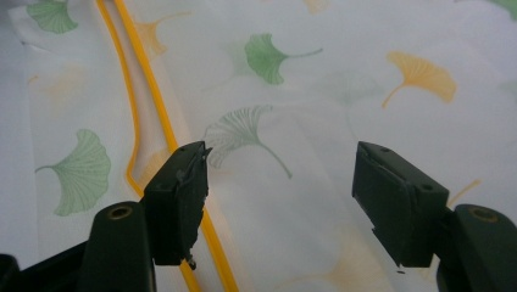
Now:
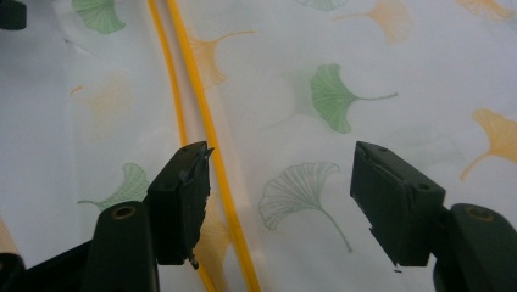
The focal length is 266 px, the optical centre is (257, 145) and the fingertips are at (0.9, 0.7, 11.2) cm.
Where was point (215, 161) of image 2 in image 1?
[163, 123]
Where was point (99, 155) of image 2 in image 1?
[54, 127]
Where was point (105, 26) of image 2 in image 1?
[59, 27]
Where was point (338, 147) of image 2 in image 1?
[272, 95]
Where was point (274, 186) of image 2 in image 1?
[215, 128]
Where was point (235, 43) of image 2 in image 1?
[175, 22]
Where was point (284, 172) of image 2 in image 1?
[223, 116]
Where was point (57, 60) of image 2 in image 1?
[16, 60]
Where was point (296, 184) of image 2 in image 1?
[234, 123]
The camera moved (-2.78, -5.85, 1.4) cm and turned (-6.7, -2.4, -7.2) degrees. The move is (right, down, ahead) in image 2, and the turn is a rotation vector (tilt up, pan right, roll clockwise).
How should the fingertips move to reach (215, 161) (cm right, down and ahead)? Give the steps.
Match in image 1: (163, 123)
Lens distortion: small
With the camera's turn undone = (163, 123) rotated by (6.7, 2.4, 7.2) degrees = (179, 81)
Parallax in y = 81 - 161 = -80 px
Pixels from centre = 81 - 145 = -64 px
Depth = (focal length * move down - pixels from centre * move ahead) / parallax = (266 * (-5.85) - (-64) * 1.4) / (-80) = (-1556.1 - (-89.6)) / (-80) = -1466.5 / (-80) = 18.3 cm
Right of the camera = (x - centre x) * depth / focal length = (215 - 257) * 18.3 / 266 = -2.9 cm
Down from the camera = (y - centre y) * depth / focal length = (161 - 145) * 18.3 / 266 = 1.1 cm
From the fingertips = (right, down, depth) - fingertips = (-2.9, 1.1, 18.3) - (0.9, 0.7, 11.2) = (-3.8, 0.4, 7.1) cm
Would the fingertips close on that exact spot? no
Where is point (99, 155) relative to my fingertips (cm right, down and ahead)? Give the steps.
Match in image 1: (54, 127)
Lens distortion: small
With the camera's turn undone = (54, 127) rotated by (6.7, 2.4, 7.2) degrees = (73, 72)
Parallax in y = 72 - 155 = -83 px
Pixels from centre = 72 - 145 = -73 px
Depth = (focal length * move down - pixels from centre * move ahead) / parallax = (266 * (-5.85) - (-73) * 1.4) / (-83) = (-1556.1 - (-102.2)) / (-83) = -1453.9 / (-83) = 17.5 cm
Right of the camera: about -10.5 cm
Down from the camera: about 0.6 cm
From the fingertips = (right, down, depth) - fingertips = (-10.5, 0.6, 17.5) - (0.9, 0.7, 11.2) = (-11.4, -0.1, 6.3) cm
Would the fingertips close on that exact spot? no
